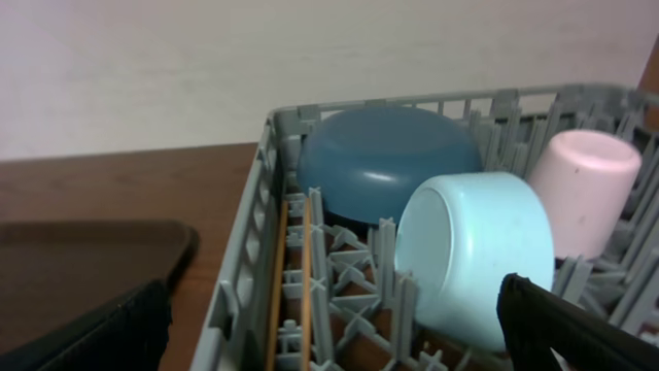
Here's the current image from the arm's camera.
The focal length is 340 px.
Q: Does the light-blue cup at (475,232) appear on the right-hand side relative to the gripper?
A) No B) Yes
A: B
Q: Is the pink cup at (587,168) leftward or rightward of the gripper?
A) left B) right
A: B
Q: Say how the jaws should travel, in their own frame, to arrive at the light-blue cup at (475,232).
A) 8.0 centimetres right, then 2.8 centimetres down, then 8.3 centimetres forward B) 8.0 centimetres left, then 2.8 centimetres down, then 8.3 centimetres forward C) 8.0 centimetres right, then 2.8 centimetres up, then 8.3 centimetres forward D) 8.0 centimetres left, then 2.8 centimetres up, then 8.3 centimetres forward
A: A
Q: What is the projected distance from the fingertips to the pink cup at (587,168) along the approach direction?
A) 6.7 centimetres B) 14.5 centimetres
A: B
